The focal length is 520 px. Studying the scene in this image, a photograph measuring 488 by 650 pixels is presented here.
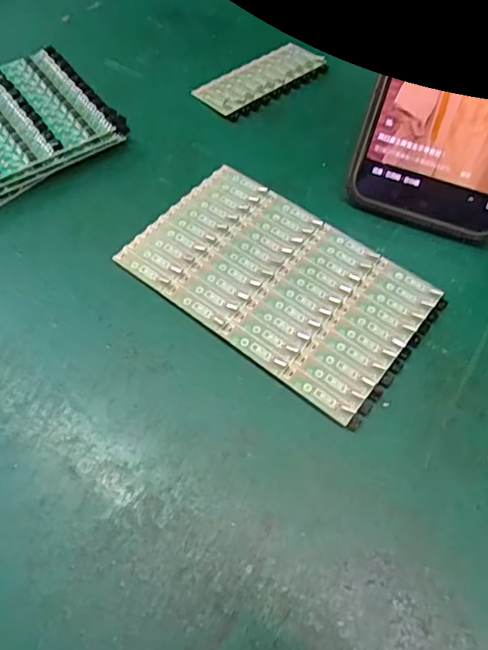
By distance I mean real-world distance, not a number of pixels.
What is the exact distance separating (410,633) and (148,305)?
6.14 inches

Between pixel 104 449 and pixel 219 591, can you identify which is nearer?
pixel 219 591

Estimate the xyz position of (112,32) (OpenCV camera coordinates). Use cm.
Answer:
(-8.6, -19.2, 34.2)

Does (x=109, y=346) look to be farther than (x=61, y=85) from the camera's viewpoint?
No

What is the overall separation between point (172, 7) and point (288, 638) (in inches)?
14.81

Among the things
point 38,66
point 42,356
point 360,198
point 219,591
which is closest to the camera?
point 219,591

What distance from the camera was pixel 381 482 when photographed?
0.194m

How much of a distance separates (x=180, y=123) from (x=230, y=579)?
0.234 metres

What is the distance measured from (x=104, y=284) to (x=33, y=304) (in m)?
0.032

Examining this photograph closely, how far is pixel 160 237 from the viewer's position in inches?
9.62

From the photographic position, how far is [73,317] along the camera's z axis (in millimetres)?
226

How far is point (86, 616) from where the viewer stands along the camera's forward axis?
16.9 centimetres

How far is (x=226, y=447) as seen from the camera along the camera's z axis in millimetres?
198

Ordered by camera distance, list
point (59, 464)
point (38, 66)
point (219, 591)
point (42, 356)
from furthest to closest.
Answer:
1. point (38, 66)
2. point (42, 356)
3. point (59, 464)
4. point (219, 591)

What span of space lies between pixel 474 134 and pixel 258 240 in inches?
4.10

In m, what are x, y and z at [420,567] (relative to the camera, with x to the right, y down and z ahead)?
(0.060, 0.083, 0.178)

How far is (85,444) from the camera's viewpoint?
19.7 centimetres

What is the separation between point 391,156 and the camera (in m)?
0.243

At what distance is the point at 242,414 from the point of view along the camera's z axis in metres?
0.205

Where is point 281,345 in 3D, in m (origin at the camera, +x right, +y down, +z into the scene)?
(0.016, 0.008, 0.215)

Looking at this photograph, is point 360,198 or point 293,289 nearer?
point 293,289

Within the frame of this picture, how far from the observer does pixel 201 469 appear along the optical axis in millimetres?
194

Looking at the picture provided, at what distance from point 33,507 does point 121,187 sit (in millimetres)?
158
